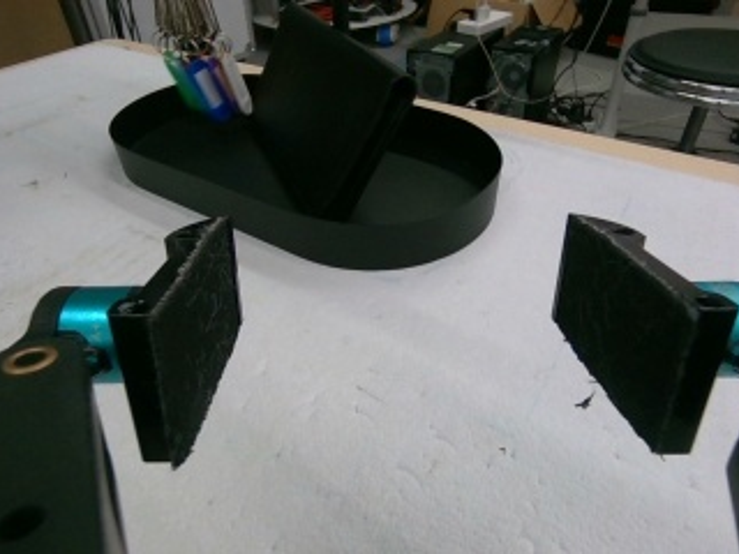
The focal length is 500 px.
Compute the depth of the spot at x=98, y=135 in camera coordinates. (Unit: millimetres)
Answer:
421 mm.
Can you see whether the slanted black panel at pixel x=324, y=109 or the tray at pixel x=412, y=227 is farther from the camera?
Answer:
The slanted black panel.
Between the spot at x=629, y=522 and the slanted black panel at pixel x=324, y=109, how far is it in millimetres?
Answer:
260 mm.
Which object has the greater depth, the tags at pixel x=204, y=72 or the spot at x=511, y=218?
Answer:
The tags at pixel x=204, y=72.
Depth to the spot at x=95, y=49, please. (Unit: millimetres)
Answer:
630 mm.
